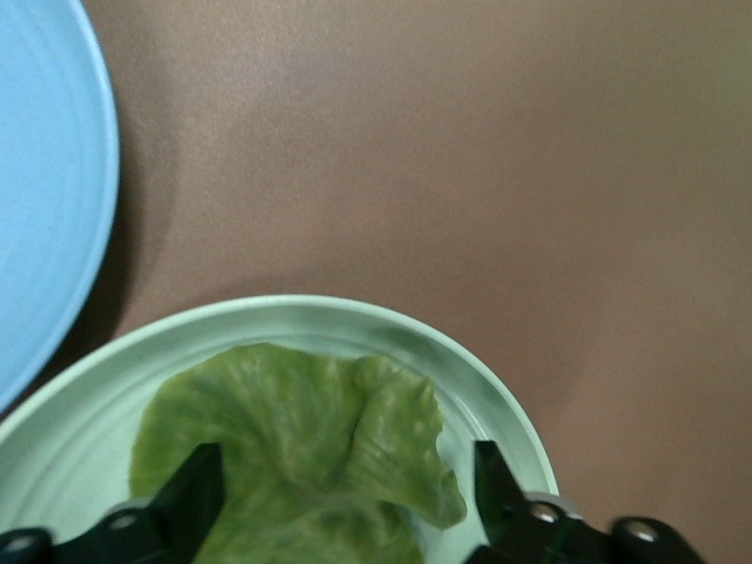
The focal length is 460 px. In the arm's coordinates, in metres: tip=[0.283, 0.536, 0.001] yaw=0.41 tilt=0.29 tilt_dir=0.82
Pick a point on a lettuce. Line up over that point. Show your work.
Lettuce: at (301, 454)
Spot straight below the gripper: (348, 449)
Error right in the image ≈ -0.020 m
Error up in the image ≈ 0.007 m
Image right, in the arm's axes = (cos(yaw), sin(yaw)) = (cos(0.41), sin(0.41)) = (0.917, 0.399)
Image up, in the arm's axes = (-sin(yaw), cos(yaw)) = (-0.399, 0.917)
Move = error right × image right + error up × image up = -0.020 × (0.917, 0.399) + 0.007 × (-0.399, 0.917) = (-0.021, -0.002) m
New position = tip + move = (0.283, 0.536) + (-0.021, -0.002) = (0.262, 0.534) m
Length of the move = √((-0.021)² + (-0.002)²) = 0.021 m
Lined up to begin with (within 0.02 m)? 0.021 ≥ 0.02, so no
